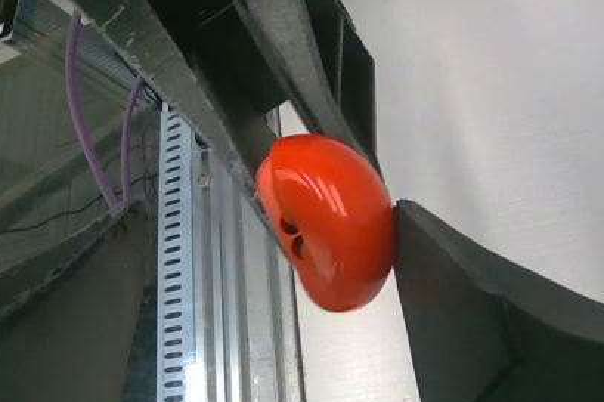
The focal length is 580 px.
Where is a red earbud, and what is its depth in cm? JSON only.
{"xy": [327, 203], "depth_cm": 14.1}
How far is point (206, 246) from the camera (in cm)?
48.8
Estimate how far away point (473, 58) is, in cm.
43.3
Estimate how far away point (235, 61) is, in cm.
21.7
